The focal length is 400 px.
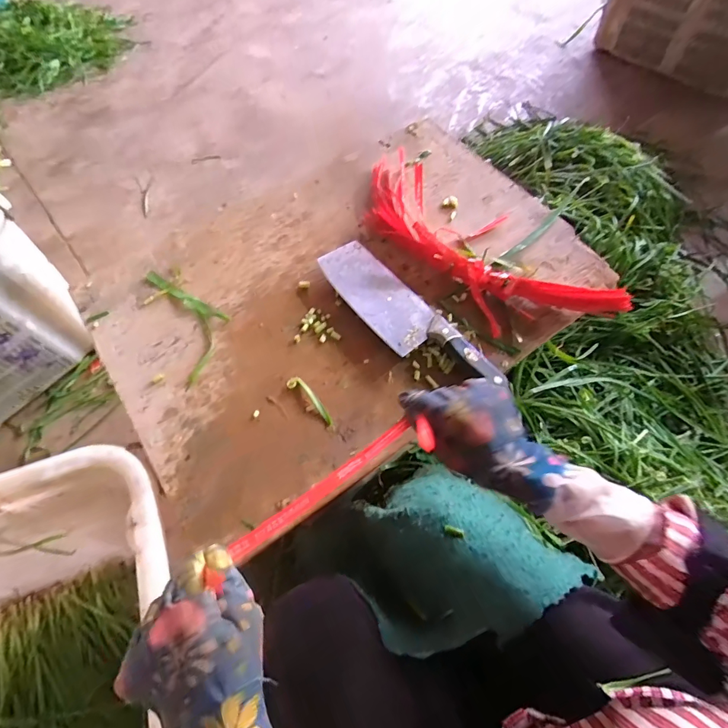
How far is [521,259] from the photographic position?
542mm

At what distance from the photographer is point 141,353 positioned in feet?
1.577

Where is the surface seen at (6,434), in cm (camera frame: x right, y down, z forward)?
(-73.3, 14.5, 81.0)

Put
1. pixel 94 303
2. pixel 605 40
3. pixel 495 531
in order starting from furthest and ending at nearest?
pixel 605 40 > pixel 94 303 > pixel 495 531

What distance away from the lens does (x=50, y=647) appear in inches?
23.91

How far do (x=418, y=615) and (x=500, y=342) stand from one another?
31.1 cm

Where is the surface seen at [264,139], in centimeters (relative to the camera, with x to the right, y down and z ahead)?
(-34.1, -76.7, 135.1)

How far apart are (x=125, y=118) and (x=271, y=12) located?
940 mm

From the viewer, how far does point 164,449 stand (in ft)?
1.419

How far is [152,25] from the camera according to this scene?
1651 mm

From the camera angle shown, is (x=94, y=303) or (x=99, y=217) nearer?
(x=94, y=303)

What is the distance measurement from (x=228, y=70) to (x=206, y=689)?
1844 millimetres

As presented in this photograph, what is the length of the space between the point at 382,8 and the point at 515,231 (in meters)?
1.883

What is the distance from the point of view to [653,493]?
21.87 inches

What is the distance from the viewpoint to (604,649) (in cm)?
34.8

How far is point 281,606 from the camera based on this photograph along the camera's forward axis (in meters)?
0.351

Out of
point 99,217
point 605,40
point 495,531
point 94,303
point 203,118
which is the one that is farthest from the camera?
point 605,40

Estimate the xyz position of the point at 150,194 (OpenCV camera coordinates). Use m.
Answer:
(-0.626, -0.497, 1.162)

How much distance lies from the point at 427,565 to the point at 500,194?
1.725ft

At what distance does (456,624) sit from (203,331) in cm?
42.0

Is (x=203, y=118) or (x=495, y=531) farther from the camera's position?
(x=203, y=118)

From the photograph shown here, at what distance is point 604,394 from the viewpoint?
2.488 feet

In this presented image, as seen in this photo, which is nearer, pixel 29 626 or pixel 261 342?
pixel 261 342
